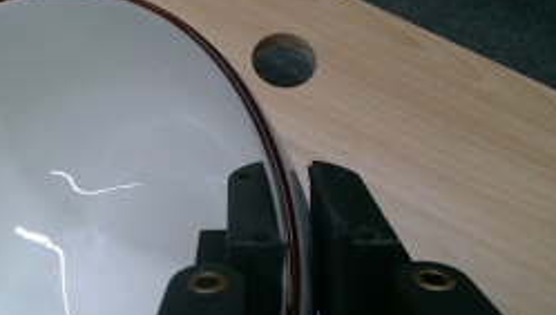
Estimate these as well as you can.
The estimated depth of point (380, 233) from the camera is 7.8 centimetres.
Point (487, 253) appears at a camera distance of 33.0 centimetres.
Seen from the camera, point (416, 121) lies at a depth of 36.3 centimetres.
The direct distance between point (554, 280) and point (380, 233) works out to 30.9 centimetres.
Depth comparison of point (344, 264) and point (554, 280): the farther is point (554, 280).
Point (380, 170) sits 34.5 centimetres from the camera.
Point (514, 18) is at a depth of 121.5 centimetres.
